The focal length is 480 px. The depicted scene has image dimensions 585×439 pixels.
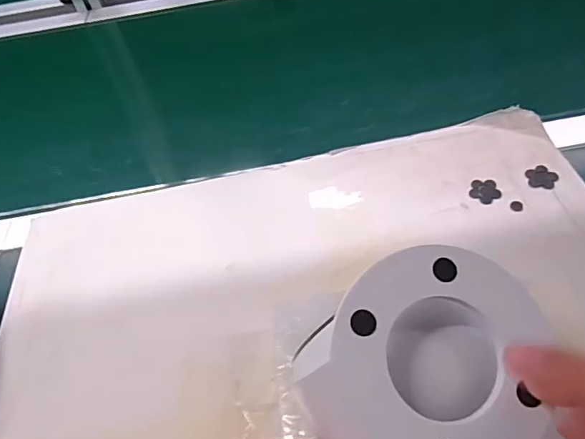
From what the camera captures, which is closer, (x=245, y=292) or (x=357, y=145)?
(x=245, y=292)

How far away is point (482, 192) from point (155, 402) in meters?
0.308

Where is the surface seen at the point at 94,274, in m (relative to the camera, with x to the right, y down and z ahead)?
(-0.162, 0.044, 0.402)

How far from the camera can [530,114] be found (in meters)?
0.450

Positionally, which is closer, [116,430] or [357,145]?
[116,430]

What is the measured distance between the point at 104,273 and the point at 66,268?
3.3 cm

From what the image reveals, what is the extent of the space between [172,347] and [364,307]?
20.3 cm

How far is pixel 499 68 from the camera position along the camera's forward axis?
1.802ft

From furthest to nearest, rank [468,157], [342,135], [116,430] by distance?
[342,135], [468,157], [116,430]

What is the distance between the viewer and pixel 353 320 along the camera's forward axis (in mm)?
198

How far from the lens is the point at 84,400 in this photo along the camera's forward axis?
341mm

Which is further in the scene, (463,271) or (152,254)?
(152,254)

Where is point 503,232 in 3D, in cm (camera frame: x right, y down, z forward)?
(17.3, 0.9, 38.7)

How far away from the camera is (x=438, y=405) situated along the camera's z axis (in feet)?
0.664

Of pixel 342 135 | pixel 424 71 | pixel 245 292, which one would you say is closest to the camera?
pixel 245 292

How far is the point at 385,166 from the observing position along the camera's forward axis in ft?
1.453

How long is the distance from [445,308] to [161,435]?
0.689 feet

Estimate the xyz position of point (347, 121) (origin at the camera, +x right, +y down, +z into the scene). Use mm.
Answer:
(59, -104, 497)

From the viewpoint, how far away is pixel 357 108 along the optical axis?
1.691ft

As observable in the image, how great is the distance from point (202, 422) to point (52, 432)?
0.101 metres

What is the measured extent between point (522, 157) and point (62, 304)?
16.28 inches

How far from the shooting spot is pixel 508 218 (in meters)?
0.395

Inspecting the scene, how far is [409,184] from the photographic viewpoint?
0.427m
